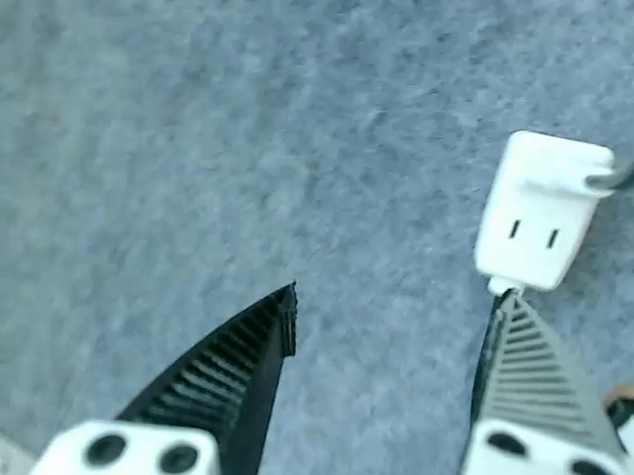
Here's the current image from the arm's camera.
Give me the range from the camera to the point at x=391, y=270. About 18.8 centimetres from the camera.
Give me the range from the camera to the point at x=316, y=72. About 17.1 centimetres from the camera.
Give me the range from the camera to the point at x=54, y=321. About 23.2 centimetres from the camera.
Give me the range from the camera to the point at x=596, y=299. About 17.3 centimetres from the camera.
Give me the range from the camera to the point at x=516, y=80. About 15.8 centimetres from the camera.
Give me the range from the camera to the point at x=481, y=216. About 17.4 centimetres from the camera.
